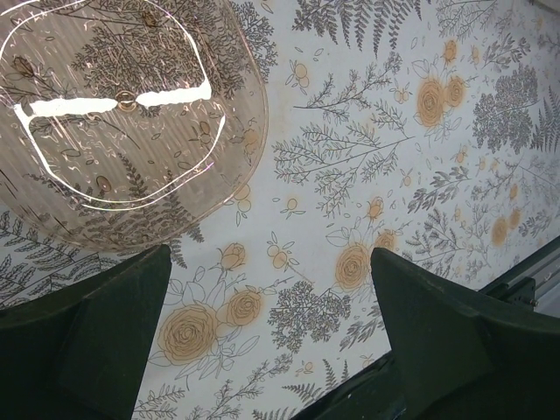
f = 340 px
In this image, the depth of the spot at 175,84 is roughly 0.195 metres.
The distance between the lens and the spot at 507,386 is 0.064 metres.
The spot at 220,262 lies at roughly 0.227 metres from the camera.
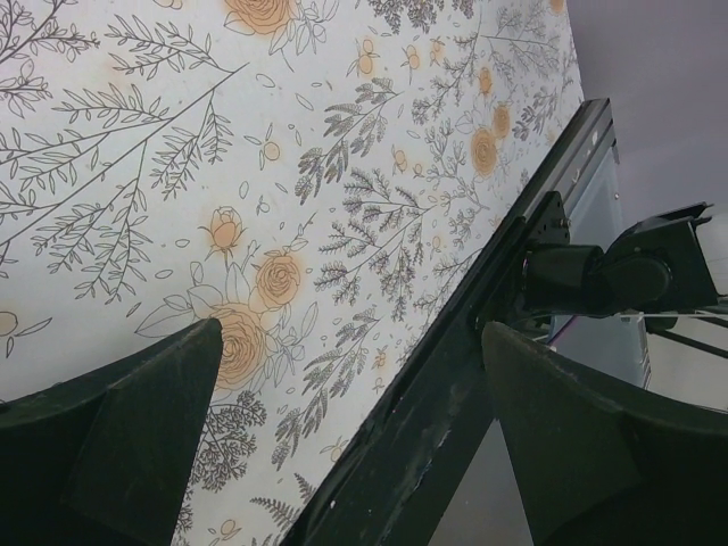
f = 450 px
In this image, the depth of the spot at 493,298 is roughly 0.379 metres.
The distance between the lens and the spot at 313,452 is 0.255 metres.
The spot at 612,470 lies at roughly 0.074 metres from the camera.
